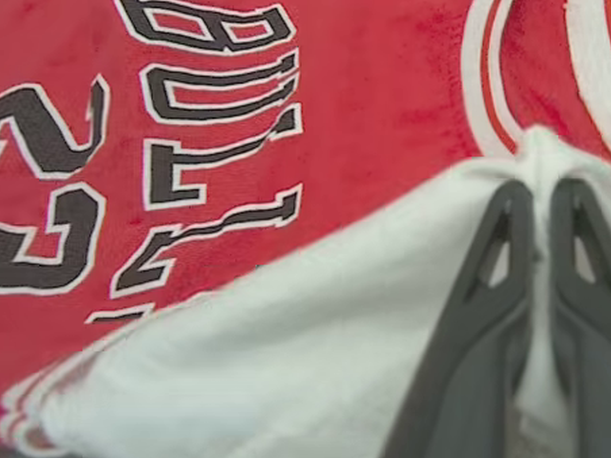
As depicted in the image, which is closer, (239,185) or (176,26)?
(239,185)

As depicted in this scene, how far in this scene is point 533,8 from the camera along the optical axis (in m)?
0.233

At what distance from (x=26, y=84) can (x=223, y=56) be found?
0.307 feet

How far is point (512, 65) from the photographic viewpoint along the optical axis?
0.738 ft

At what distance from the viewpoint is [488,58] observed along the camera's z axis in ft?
0.734

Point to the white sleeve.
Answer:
(298, 361)

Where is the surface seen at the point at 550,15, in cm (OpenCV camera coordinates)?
(8.8, -7.9, 23.0)

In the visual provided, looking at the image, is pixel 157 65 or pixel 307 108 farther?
pixel 157 65

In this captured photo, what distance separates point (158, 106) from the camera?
0.896 ft

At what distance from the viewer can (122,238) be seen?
0.855ft

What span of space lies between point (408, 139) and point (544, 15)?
7.1 cm

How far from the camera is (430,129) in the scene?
22.8cm

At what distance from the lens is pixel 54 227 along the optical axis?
0.276m

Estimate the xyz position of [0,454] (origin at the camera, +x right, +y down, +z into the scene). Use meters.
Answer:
(-0.090, 0.068, 0.248)

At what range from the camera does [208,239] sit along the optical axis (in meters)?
0.243

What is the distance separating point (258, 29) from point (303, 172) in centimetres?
8.2
